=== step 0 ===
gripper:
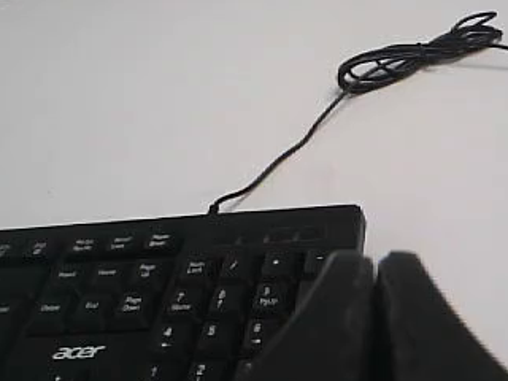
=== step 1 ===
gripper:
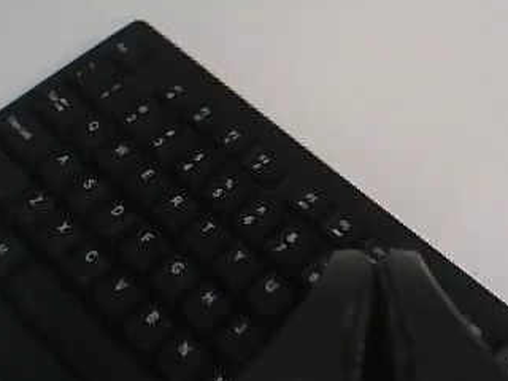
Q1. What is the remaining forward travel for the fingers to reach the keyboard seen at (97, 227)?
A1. ~18.0 cm

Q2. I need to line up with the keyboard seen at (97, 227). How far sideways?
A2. 10.6 cm left

